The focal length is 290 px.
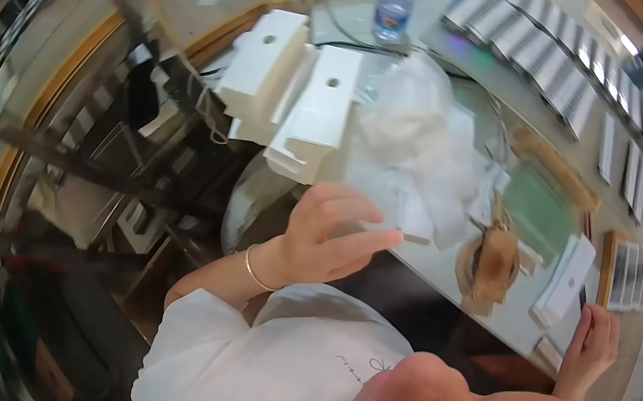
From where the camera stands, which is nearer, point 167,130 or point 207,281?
point 207,281

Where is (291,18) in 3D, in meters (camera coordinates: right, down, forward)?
(-0.051, -0.253, 0.341)

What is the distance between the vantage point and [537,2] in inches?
12.86

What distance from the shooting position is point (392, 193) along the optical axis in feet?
1.309

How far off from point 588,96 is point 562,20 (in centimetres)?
19.3

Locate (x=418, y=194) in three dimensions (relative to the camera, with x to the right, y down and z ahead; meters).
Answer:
(0.134, -0.007, 0.379)

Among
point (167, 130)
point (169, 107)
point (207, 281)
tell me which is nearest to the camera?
point (207, 281)

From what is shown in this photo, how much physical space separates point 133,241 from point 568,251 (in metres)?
1.136

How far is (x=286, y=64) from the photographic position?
362mm

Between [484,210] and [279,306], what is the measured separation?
396mm

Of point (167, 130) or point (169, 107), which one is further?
point (167, 130)

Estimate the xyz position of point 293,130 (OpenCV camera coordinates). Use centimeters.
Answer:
(-3.7, -8.6, 34.9)

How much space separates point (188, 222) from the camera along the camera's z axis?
1045mm

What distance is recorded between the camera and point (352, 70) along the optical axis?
346mm

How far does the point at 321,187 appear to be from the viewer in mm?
244

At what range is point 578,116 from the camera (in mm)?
279

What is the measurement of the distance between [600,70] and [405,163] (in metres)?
0.445

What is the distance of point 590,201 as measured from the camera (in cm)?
31.7

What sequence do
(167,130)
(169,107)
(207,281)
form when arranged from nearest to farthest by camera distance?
(207,281) < (169,107) < (167,130)

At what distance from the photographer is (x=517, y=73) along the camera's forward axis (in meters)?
0.318

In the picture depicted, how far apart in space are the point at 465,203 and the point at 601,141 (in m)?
0.264

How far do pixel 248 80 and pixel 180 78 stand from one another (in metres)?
0.363
